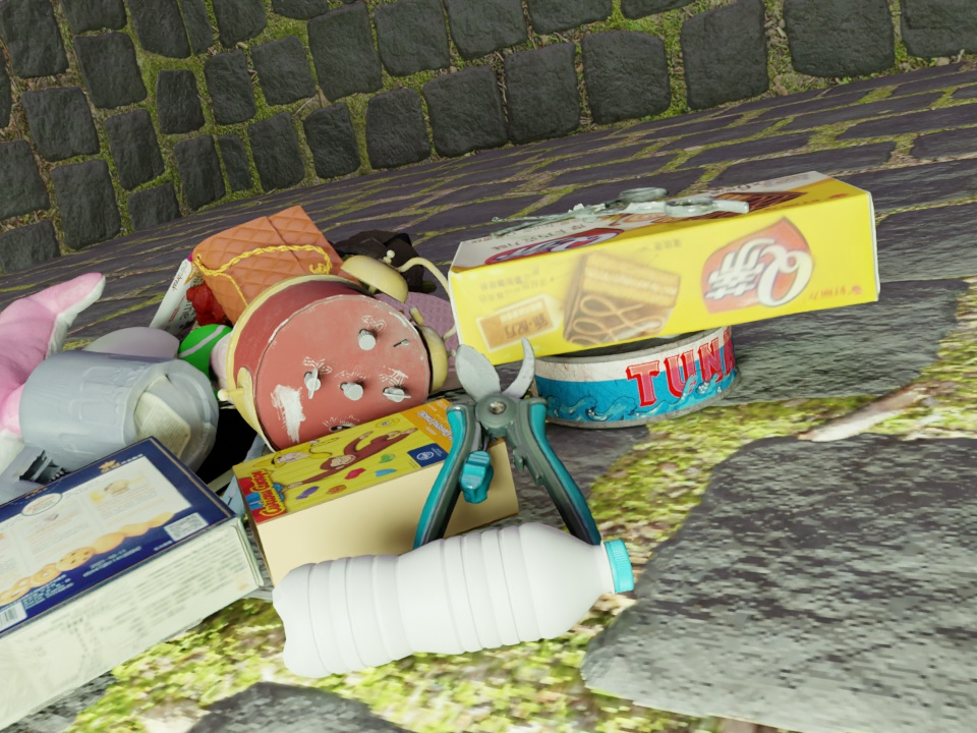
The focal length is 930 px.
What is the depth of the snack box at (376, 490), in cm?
48.8
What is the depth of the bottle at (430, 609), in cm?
36.4
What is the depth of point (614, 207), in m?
0.55
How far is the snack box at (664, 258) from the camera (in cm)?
56.6
